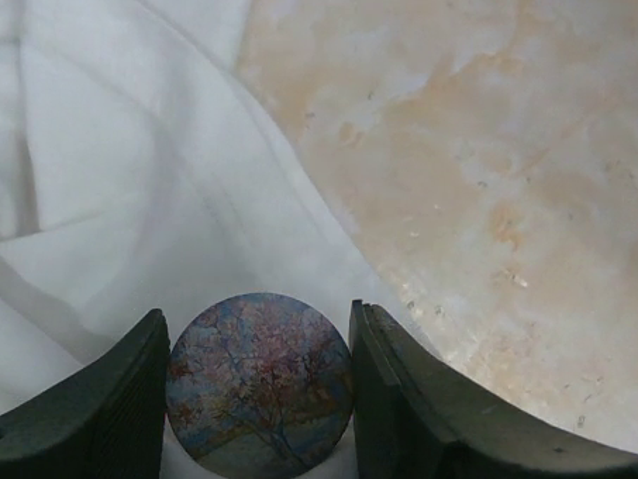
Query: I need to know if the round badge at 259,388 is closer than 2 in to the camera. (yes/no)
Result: No
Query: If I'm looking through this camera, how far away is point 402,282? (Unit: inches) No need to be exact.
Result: 7 in
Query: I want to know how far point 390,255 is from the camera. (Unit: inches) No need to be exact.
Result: 8 in
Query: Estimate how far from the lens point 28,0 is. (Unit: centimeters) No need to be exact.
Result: 17 cm
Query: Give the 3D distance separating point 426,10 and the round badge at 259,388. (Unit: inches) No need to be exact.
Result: 6 in
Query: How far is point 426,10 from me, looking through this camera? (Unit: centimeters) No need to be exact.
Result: 22 cm
